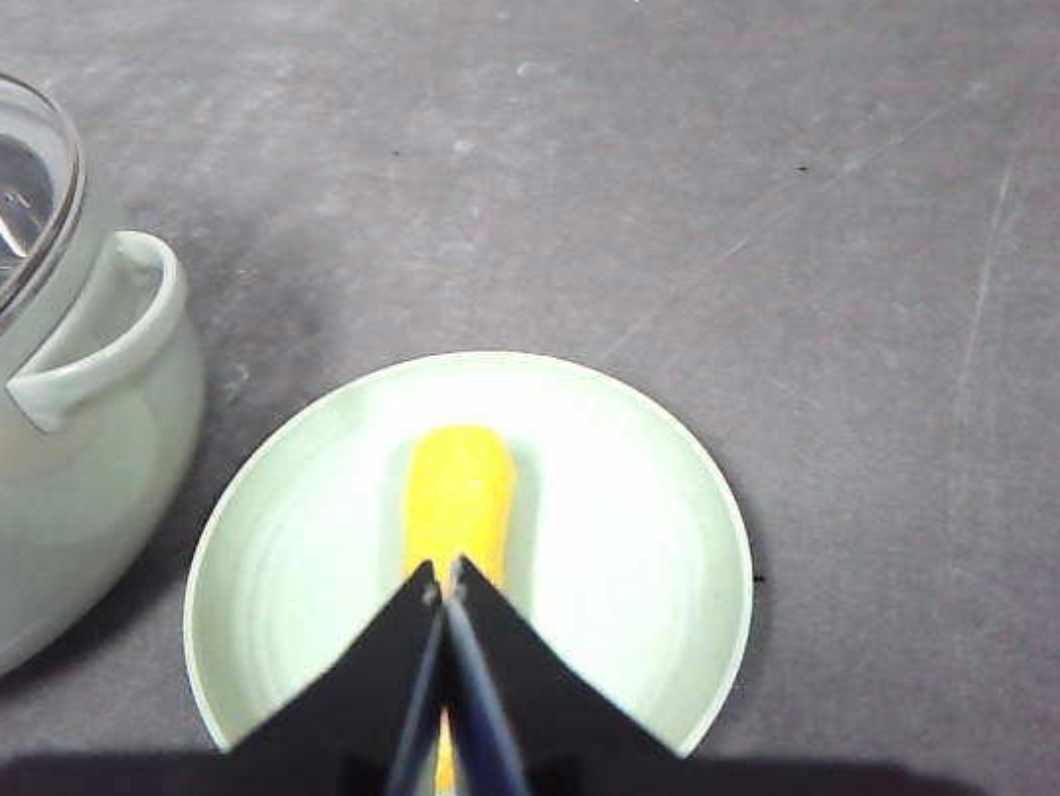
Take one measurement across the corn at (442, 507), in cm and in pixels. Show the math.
Real size ≈ 3.8 cm
Endpoints: (404, 503), (508, 515)
Size in pixels = √((508 − 404)² + (515 − 503)²) = 105 px
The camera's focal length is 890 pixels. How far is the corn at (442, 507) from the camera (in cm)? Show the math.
Distance = focal length × real size ÷ size in pixels = 890 × 3.8 ÷ 105 = 32.2 cm
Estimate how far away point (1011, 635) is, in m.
0.298
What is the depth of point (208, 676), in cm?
30.9
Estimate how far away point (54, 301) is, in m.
0.283
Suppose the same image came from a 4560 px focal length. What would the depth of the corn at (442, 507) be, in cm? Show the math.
Distance = focal length × real size ÷ size in pixels = 4560 × 3.8 ÷ 105 = 165.0 cm
